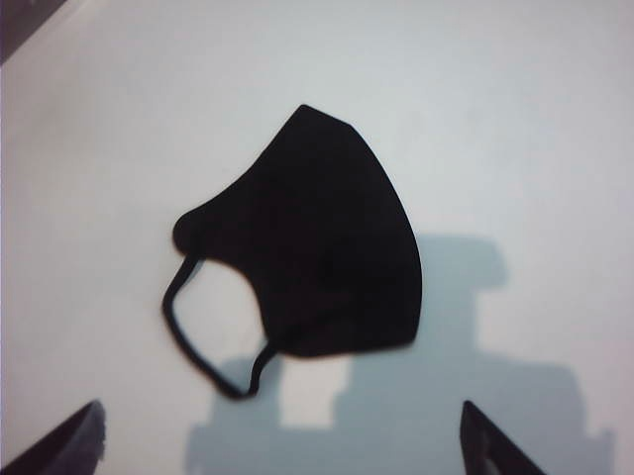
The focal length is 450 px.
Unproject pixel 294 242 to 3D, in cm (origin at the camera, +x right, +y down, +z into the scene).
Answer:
(-1.4, 0.3, 22.7)

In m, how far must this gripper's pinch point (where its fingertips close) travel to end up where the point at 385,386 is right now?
0.124

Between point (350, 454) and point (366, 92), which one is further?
point (366, 92)

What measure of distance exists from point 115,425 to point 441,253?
0.587ft

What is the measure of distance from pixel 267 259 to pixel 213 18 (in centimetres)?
14.7

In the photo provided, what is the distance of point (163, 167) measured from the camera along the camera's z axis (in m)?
0.246

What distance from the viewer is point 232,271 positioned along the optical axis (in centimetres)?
22.9

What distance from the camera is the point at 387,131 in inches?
9.29

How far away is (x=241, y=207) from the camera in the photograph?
234mm

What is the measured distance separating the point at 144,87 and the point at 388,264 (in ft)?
0.561

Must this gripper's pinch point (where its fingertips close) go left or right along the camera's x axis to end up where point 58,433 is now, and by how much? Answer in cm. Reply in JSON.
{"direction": "left", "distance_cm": 3.9}

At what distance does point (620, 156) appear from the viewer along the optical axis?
21.9 cm

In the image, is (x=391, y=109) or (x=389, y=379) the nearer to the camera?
(x=389, y=379)

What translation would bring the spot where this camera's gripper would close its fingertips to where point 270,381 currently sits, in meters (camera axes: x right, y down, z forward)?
(-0.016, 0.033, 0.120)

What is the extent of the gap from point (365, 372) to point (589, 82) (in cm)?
18.4

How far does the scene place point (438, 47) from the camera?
0.795ft

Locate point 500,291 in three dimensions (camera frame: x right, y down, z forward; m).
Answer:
(0.084, 0.026, 0.213)

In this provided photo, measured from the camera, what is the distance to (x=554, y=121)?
8.93 inches

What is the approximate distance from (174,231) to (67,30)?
148mm

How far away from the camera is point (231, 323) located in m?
0.224

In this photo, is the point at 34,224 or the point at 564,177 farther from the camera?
the point at 34,224

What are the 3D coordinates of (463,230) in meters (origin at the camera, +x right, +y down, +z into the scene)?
(0.069, -0.003, 0.221)

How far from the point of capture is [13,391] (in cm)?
22.9

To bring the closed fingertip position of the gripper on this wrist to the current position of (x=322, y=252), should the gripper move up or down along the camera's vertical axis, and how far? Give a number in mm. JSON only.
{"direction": "up", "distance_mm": 29}

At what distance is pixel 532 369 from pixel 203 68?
0.756 feet
